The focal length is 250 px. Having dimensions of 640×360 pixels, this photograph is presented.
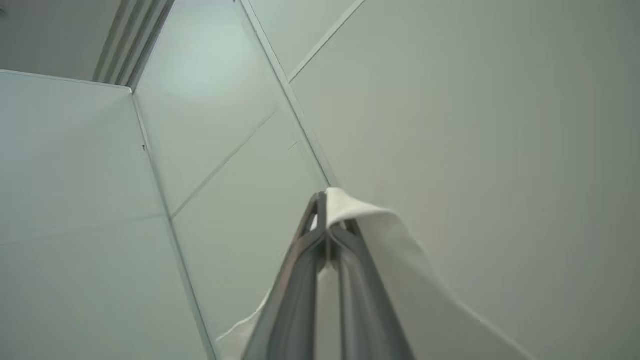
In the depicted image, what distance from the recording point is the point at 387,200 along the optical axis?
53.3 cm

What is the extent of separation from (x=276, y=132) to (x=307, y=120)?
0.11 metres

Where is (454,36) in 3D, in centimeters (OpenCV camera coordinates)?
(24.7, -26.2, 44.2)

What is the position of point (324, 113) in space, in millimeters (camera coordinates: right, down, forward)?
(14, -167, 620)

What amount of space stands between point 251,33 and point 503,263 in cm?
85.0

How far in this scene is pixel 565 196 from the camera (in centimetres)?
36.5

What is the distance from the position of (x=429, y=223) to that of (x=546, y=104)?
0.27 meters

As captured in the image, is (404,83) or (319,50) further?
(319,50)

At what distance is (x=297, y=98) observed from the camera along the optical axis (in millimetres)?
668

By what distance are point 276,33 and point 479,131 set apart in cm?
57.8

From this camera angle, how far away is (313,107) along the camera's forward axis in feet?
2.10

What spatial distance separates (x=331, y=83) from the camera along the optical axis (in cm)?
60.3

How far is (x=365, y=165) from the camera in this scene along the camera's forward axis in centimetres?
56.5

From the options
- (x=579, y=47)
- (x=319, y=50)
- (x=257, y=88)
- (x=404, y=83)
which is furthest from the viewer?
(x=257, y=88)

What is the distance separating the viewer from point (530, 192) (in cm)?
39.1

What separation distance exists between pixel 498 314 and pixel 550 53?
44.0cm

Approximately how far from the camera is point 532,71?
378mm

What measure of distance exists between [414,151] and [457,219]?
152 mm

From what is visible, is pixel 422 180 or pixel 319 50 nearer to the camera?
pixel 422 180

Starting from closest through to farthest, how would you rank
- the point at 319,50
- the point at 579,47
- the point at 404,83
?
1. the point at 579,47
2. the point at 404,83
3. the point at 319,50

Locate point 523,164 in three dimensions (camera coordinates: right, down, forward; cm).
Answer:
(33.4, -2.5, 39.5)

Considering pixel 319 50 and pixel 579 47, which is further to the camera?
pixel 319 50

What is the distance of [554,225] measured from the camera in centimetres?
37.5
